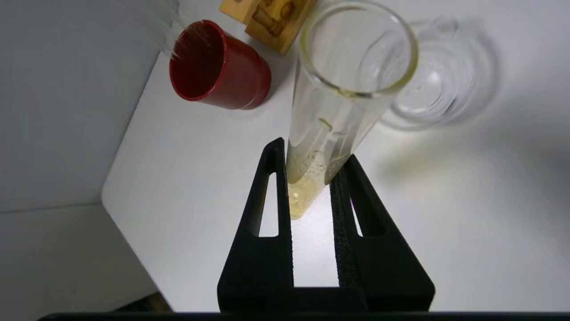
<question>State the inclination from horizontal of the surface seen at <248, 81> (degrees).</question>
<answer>Around 84°</answer>
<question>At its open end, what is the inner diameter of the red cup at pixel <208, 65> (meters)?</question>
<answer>Around 0.073 m</answer>
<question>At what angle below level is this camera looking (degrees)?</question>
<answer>Around 60°</answer>
